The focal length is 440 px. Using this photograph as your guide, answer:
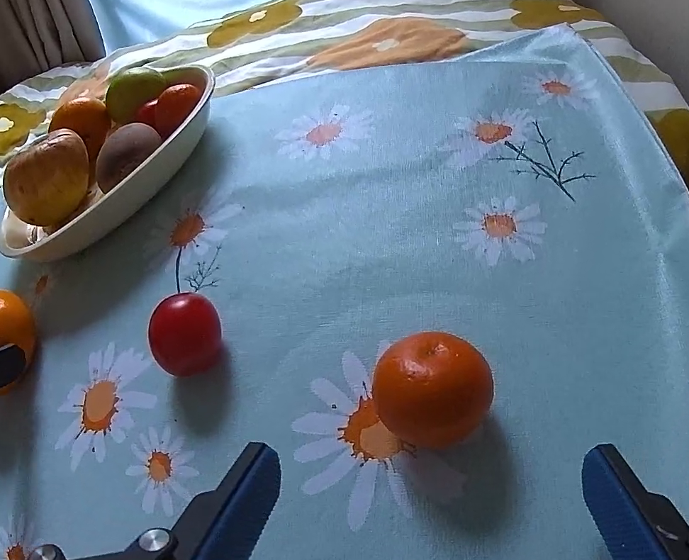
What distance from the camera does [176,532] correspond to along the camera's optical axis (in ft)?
0.23

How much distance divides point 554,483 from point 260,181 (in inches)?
8.13

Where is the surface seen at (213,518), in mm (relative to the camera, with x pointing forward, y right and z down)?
(75, -28, 46)

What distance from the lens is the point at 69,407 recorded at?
0.18 metres

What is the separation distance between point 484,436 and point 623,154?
166 millimetres

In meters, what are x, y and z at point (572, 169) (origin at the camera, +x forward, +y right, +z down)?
(0.194, 0.112, -0.060)

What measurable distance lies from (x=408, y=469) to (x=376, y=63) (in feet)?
2.21

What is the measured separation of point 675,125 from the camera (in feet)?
1.35

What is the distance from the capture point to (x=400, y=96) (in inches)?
10.40

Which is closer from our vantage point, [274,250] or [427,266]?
[427,266]

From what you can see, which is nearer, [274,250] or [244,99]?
[274,250]

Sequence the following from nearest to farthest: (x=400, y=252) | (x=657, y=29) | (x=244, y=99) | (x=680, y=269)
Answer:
(x=680, y=269) → (x=400, y=252) → (x=244, y=99) → (x=657, y=29)

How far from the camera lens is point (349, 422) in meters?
0.14

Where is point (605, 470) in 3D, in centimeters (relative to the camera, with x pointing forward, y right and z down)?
(8.0, 5.9, 4.3)

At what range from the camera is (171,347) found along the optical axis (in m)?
0.16

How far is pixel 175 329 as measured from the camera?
0.16 m

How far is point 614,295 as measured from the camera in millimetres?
146

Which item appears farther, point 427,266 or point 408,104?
point 408,104

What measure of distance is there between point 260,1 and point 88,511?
1.61 meters

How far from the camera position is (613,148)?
19.5cm

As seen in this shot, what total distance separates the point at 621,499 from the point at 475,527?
55mm

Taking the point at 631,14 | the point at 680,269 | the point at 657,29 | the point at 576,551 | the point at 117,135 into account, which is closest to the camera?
the point at 576,551

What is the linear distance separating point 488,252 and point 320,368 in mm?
83
